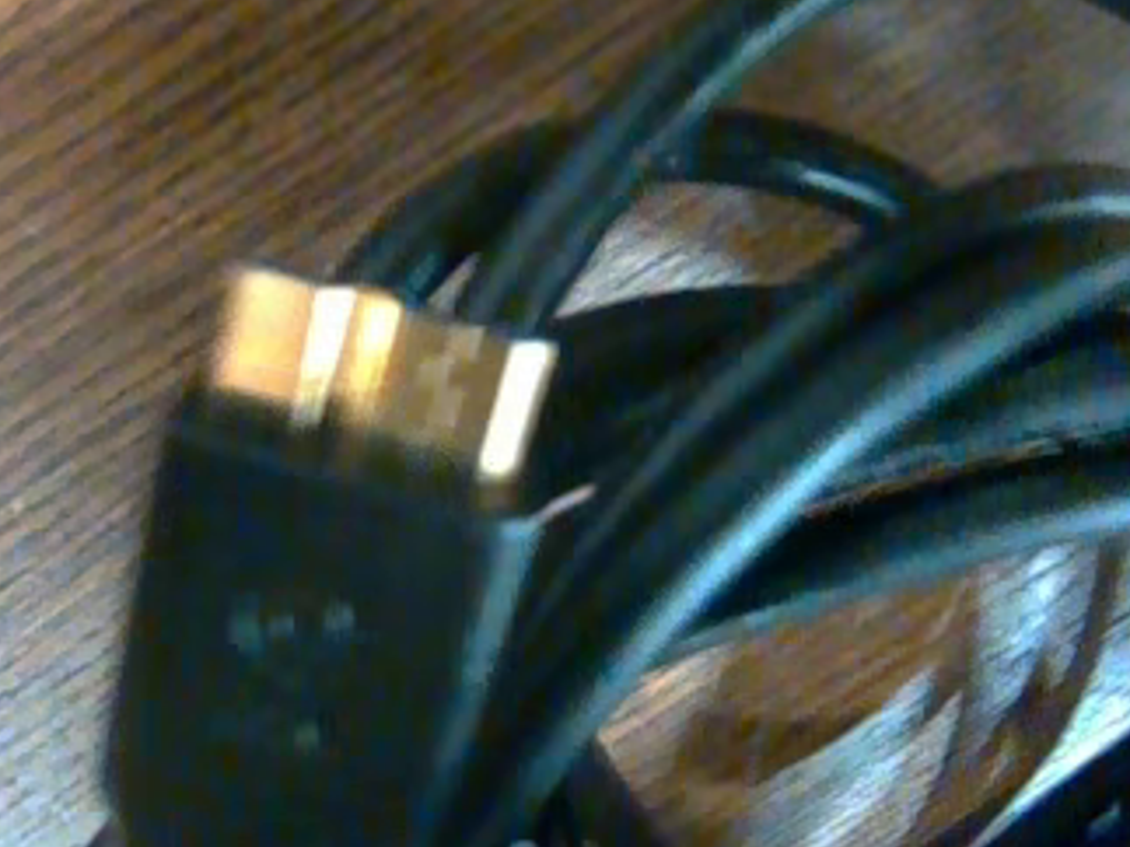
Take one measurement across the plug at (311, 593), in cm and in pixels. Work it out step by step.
Physical size ≈ 2.0 cm
Edges: (143, 553), (500, 639)
Size in pixels = √((500 - 143)² + (639 - 553)²) = 367 px
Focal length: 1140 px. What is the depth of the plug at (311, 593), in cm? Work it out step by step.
Distance = focal length · physical size / size in pixels = 1140 · 2.0 / 367 = 6.2 cm
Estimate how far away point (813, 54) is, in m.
0.09
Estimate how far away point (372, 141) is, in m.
0.09
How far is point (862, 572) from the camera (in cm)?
7.6
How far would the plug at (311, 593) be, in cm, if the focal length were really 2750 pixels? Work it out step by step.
Distance = focal length · physical size / size in pixels = 2750 · 2.0 / 367 = 15.0 cm
